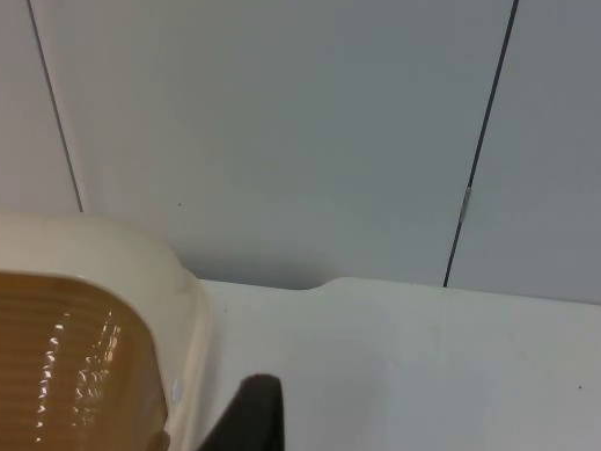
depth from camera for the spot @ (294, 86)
It's about 61.4 centimetres away.

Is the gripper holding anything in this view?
No held object can be seen in this view.

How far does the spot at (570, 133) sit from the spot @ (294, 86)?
Straight line: 24.0 centimetres.

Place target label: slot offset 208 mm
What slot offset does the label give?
208 mm

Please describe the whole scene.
Pale grey upright panels with thin dark seams fill the upper part of the view, above a plain white surface. At the lower left is a rounded cream-coloured edge around a glossy brown area with bright reflections. A blurry black shape pokes in at the bottom.

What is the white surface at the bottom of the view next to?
It is next to the upright grey panels behind it.

